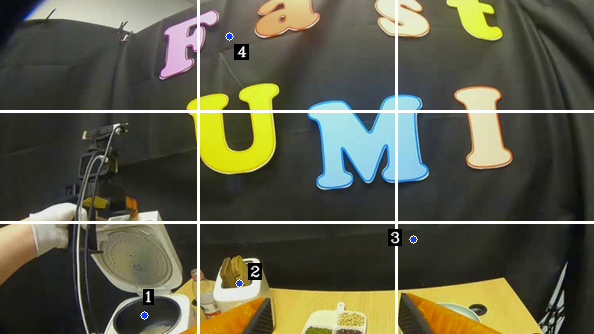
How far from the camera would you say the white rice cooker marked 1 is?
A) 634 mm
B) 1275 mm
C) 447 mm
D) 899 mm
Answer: C
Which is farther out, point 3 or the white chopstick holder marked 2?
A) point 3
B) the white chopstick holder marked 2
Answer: A
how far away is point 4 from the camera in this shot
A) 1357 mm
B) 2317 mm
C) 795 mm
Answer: C
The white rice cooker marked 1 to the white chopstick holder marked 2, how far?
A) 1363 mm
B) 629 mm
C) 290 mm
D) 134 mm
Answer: C
